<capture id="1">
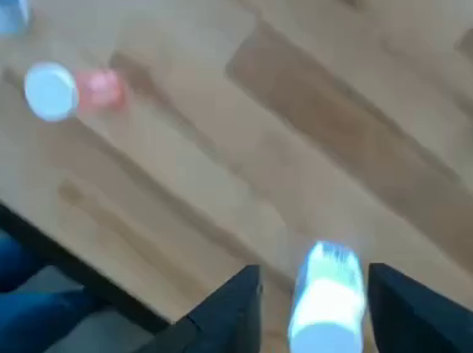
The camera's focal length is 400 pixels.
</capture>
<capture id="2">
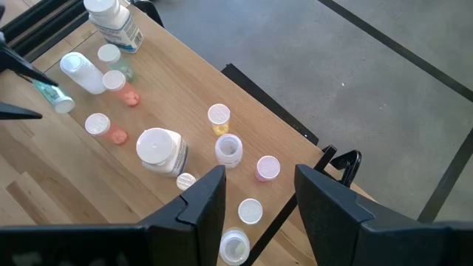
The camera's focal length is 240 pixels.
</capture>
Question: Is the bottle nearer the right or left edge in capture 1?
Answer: Right.

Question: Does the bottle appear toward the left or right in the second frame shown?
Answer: Left.

